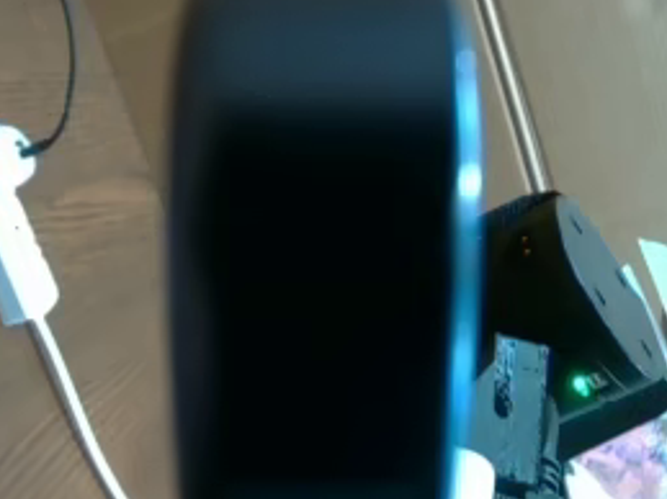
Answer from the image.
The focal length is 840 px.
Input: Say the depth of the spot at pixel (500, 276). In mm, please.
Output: Somewhere near 218 mm.
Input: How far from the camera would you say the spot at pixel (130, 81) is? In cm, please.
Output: Around 102.5 cm.
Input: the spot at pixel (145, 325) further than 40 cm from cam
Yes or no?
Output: Yes
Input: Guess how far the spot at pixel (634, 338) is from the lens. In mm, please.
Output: It's roughly 226 mm from the lens.
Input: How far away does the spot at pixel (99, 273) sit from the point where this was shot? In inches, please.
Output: The depth is 32.5 in.
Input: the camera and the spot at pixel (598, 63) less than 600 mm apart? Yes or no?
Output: No
